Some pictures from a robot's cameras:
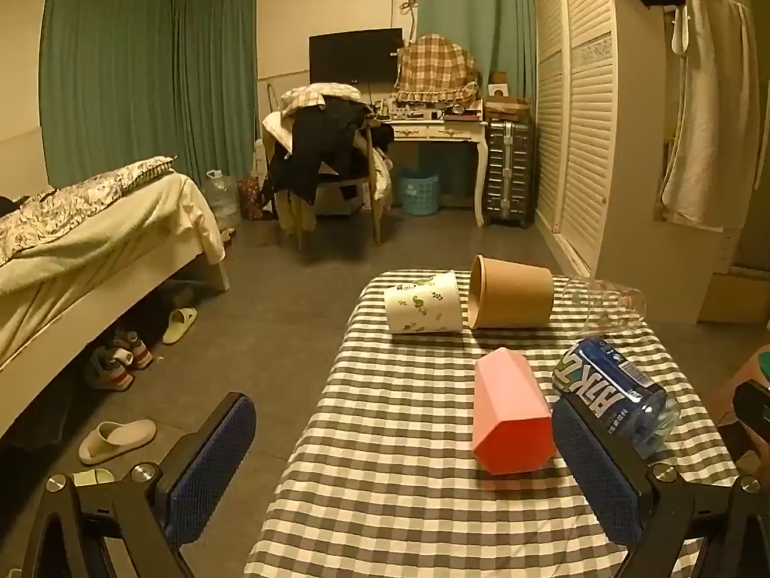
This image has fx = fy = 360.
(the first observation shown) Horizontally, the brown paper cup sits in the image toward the right.
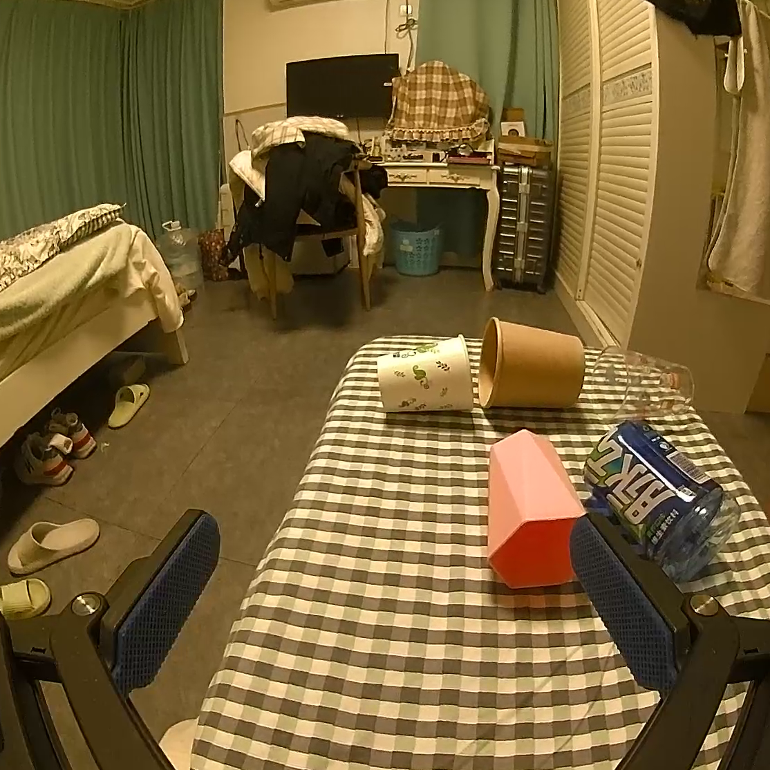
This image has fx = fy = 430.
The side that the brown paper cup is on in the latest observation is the right.
